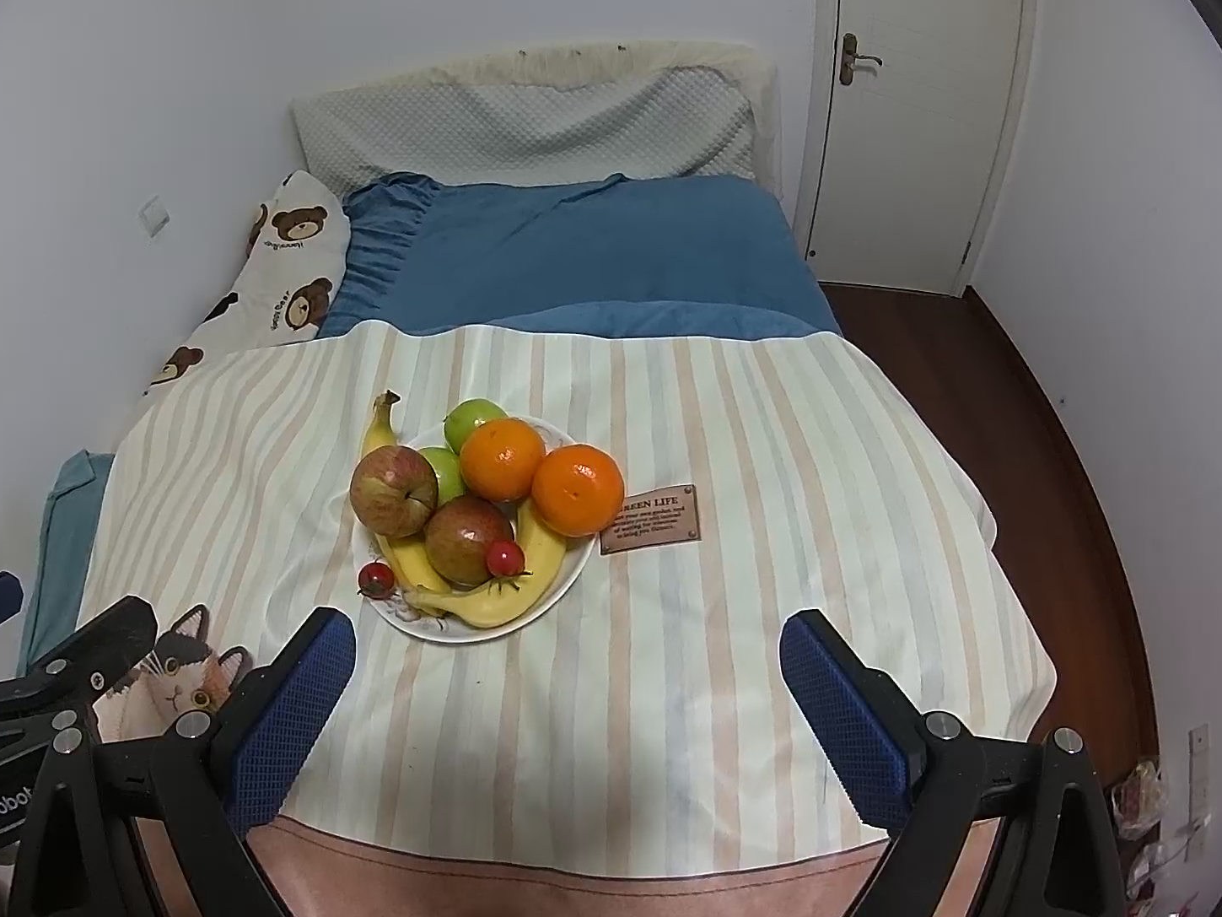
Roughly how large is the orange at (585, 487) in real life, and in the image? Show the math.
Real size ~ 6.0 cm
Opposite edges: (535, 504), (621, 476)
Apparent size = sqrt((621 - 535)**2 + (504 - 476)**2) = 90 px
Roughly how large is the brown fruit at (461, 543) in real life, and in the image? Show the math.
Real size ~ 6.1 cm
Opposite edges: (443, 575), (487, 501)
Apparent size = sqrt((487 - 443)**2 + (575 - 501)**2) = 86 px
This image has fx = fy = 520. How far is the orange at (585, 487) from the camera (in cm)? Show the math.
Depth = focal length * real size / apparent size = 520 * 6.0 / 90 = 34.7 cm
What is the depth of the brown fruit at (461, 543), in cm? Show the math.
Depth = focal length * real size / apparent size = 520 * 6.1 / 86 = 36.9 cm
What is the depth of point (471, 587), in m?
0.372
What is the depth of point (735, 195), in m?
1.290
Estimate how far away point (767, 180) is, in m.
1.417
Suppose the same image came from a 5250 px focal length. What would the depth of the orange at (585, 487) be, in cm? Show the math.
Depth = focal length * real size / apparent size = 5250 * 6.0 / 90 = 350.0 cm
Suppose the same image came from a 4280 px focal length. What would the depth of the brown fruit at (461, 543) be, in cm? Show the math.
Depth = focal length * real size / apparent size = 4280 * 6.1 / 86 = 303.6 cm
